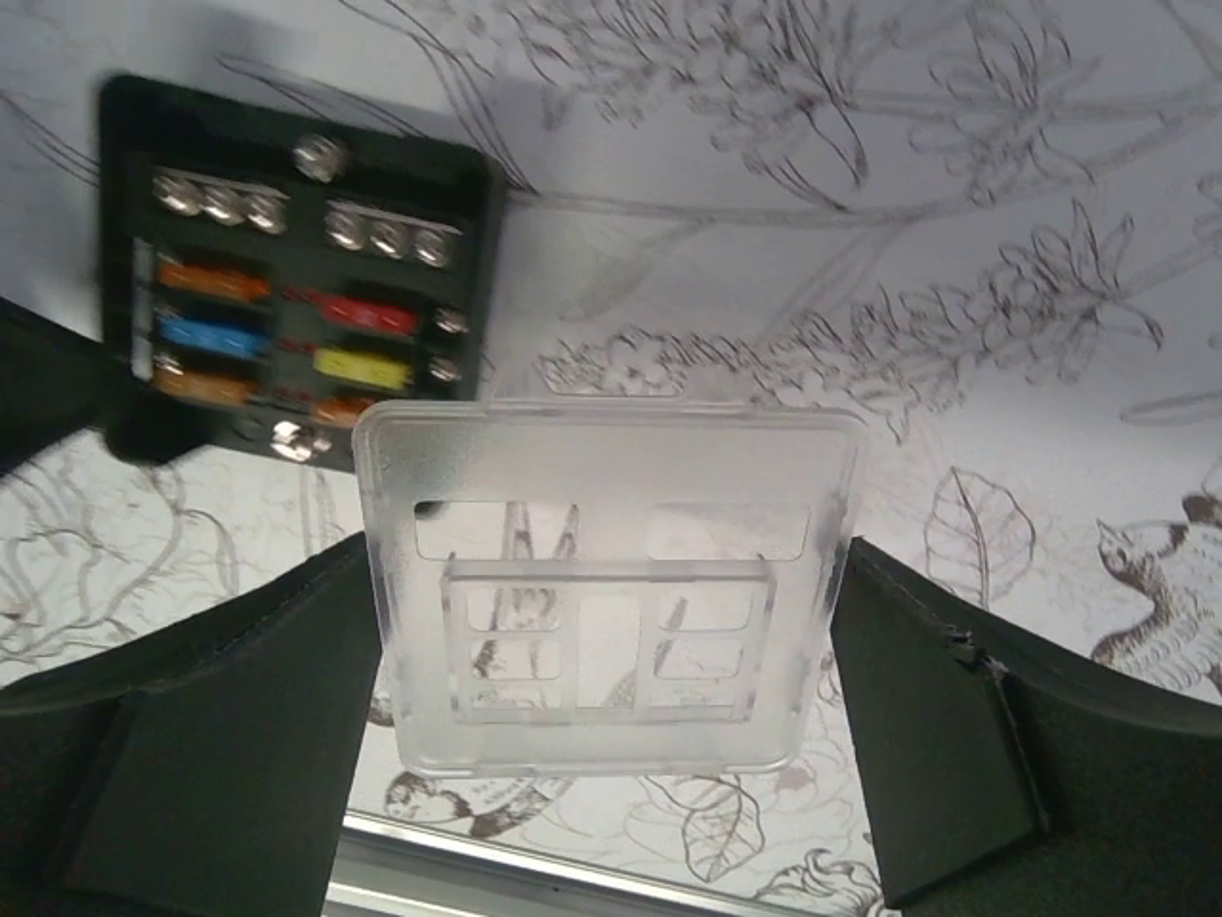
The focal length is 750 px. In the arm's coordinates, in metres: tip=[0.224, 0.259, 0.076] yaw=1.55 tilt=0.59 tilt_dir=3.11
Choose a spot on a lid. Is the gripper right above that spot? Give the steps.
Lid: at (608, 577)
Where the gripper would land: (588, 553)
Error right in the image ≈ 0.004 m
Error up in the image ≈ 0.002 m
Image right, in the arm's axes = (cos(yaw), sin(yaw)) = (cos(1.55), sin(1.55)) = (0.021, 1.000)
Image up, in the arm's axes = (-sin(yaw), cos(yaw)) = (-1.000, 0.021)
Move = error right · image right + error up · image up = 0.004 · (0.021, 1.000) + 0.002 · (-1.000, 0.021) = (-0.002, 0.004) m
Goal = tip + move = (0.224, 0.259) + (-0.002, 0.004) = (0.222, 0.263) m
Distance to move = √((-0.002)² + 0.004²) = 0.004 m
Lined up (within 0.02 m)? 0.004 < 0.02, so yes
